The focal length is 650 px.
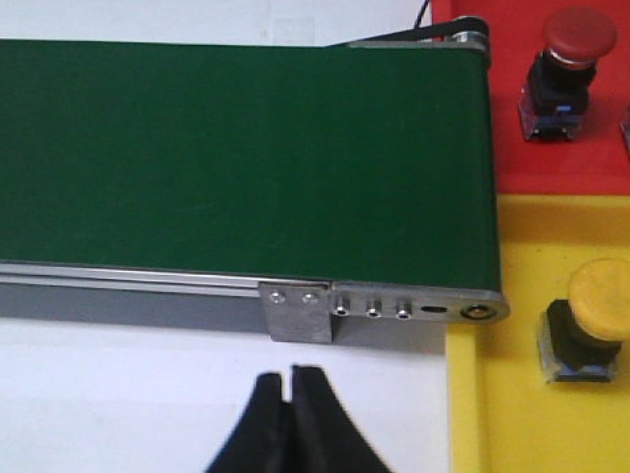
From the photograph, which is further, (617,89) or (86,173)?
(617,89)

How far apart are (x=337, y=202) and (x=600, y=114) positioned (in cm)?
21.3

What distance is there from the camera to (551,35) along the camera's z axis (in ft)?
1.199

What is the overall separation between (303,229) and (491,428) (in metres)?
0.138

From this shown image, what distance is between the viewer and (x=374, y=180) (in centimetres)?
32.8

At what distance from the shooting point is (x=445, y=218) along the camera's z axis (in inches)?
12.40

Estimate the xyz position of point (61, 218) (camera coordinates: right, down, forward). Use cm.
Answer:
(-12.7, -0.9, 32.2)

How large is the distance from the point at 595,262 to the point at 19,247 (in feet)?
0.880

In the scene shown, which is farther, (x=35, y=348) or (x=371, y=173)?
(x=35, y=348)

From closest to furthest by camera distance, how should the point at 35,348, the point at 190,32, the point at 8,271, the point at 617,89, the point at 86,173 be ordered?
the point at 8,271 < the point at 86,173 < the point at 35,348 < the point at 617,89 < the point at 190,32

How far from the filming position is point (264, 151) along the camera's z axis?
340 mm

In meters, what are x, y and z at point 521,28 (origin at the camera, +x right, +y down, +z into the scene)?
(0.146, -0.147, 0.474)

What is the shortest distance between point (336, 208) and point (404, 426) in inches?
4.63

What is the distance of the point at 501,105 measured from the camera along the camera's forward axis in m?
0.439

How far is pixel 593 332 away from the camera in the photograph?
0.929 ft

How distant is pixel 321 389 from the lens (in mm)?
103

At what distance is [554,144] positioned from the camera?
1.381 ft

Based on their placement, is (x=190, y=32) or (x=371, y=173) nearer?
(x=371, y=173)

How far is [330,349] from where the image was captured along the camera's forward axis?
1.175ft

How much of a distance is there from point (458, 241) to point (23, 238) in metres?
0.211

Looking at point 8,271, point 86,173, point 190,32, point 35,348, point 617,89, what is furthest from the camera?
point 190,32

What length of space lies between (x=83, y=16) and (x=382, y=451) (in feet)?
1.281

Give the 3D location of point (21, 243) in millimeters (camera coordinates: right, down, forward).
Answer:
(-144, 4, 315)
